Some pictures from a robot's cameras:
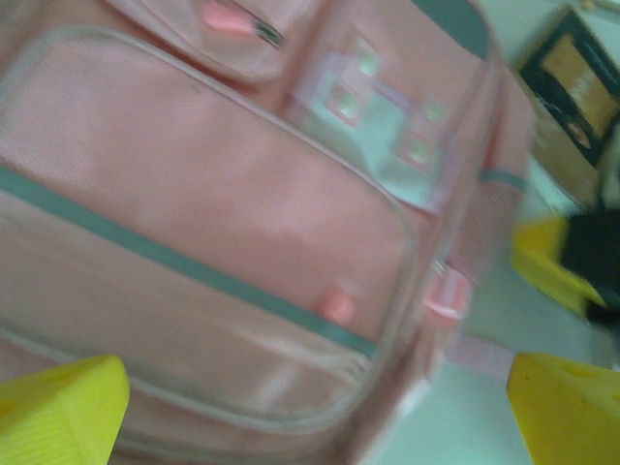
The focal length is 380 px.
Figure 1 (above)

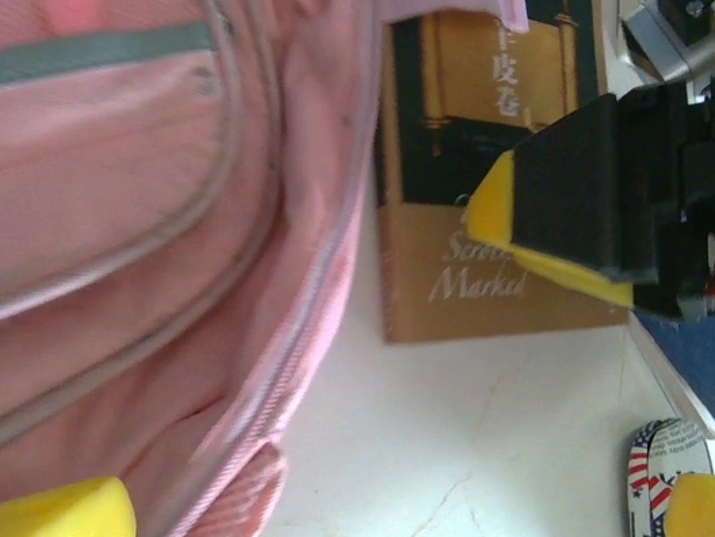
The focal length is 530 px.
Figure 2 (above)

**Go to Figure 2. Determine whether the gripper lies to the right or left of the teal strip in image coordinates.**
right

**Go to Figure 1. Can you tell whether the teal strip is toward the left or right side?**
right

